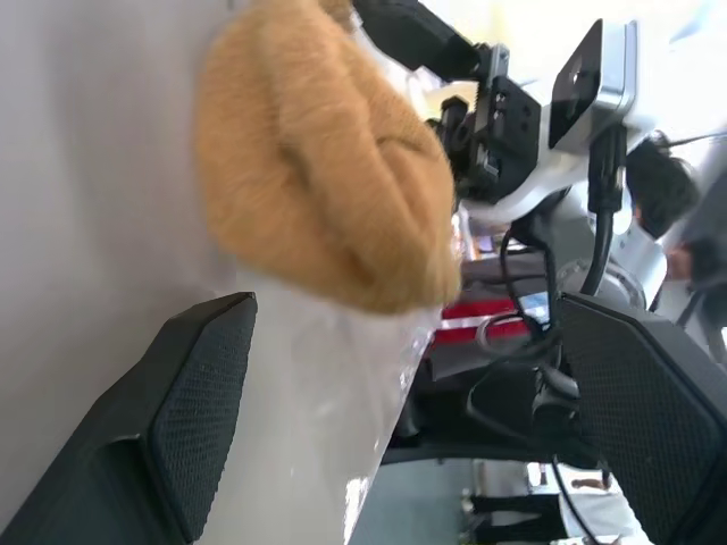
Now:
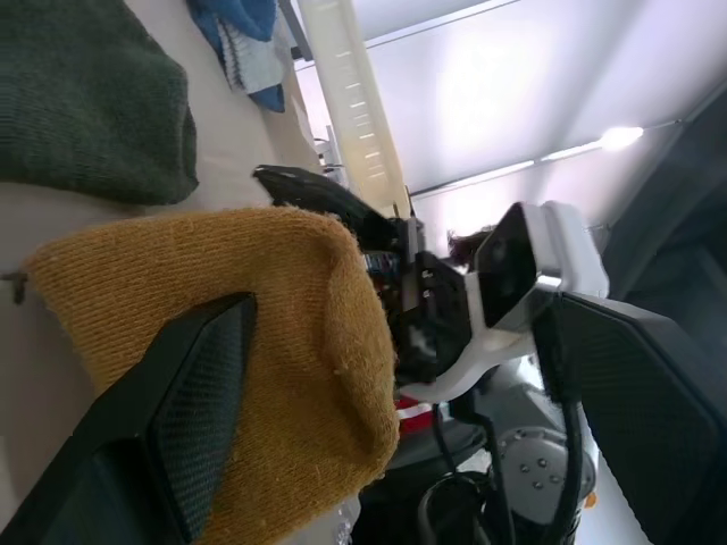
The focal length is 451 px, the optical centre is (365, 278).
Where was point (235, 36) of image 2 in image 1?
out of view
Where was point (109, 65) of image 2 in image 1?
out of view
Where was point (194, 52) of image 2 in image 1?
out of view
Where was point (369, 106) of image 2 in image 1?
out of view
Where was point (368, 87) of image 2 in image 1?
out of view
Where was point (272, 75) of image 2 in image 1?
out of view
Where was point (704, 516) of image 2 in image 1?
on the gripper
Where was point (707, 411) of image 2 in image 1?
on the gripper
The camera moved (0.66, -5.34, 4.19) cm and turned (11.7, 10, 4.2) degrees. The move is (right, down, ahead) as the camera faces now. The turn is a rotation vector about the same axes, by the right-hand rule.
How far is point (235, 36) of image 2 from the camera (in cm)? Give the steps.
In image 1: out of view, so can't triangulate
Depth by eye ≈ 33.6 cm
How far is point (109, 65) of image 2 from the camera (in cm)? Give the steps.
In image 1: out of view, so can't triangulate
Depth by eye ≈ 15.8 cm
